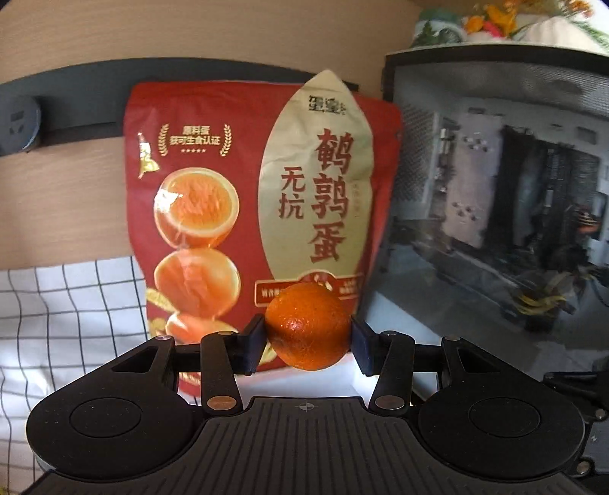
[request] Locate a tangerine and estimate the distance from the camera (centimeters).
[reply] (307, 328), 12.6 cm
[request] How far off is point (245, 187) from whoever took this picture? (in centimeters) Number only.
[reply] 23.2
